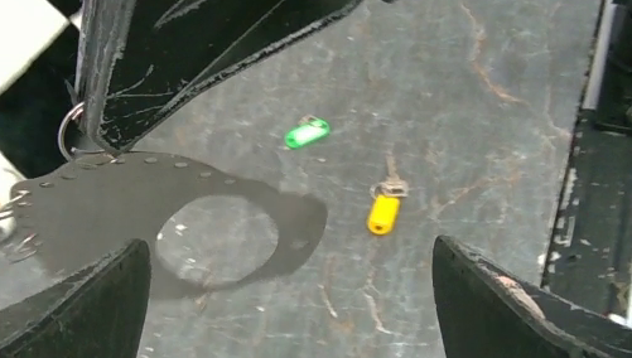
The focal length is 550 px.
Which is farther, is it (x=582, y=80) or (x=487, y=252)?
(x=582, y=80)

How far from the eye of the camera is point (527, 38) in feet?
2.030

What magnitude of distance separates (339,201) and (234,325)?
154 millimetres

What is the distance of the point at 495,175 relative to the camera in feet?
1.694

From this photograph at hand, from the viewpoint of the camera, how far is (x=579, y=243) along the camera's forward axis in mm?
461

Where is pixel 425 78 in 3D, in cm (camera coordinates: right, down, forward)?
(12.0, -11.1, 60.8)

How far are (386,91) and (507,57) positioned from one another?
5.40 inches

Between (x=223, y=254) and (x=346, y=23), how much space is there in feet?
1.125

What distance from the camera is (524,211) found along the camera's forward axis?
1.605 feet

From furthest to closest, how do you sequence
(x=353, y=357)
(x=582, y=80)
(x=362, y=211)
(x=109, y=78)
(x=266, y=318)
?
(x=582, y=80) > (x=362, y=211) > (x=266, y=318) > (x=353, y=357) > (x=109, y=78)

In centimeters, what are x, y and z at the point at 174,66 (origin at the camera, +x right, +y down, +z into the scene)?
(-3.6, -2.8, 13.6)

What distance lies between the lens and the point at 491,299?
0.339ft

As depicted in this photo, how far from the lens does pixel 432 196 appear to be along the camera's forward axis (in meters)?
0.515

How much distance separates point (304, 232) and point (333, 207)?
0.123ft

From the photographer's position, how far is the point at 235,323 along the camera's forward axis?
47.2 centimetres

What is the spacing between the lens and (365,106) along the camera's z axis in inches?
23.60

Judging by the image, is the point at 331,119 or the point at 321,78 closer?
the point at 331,119
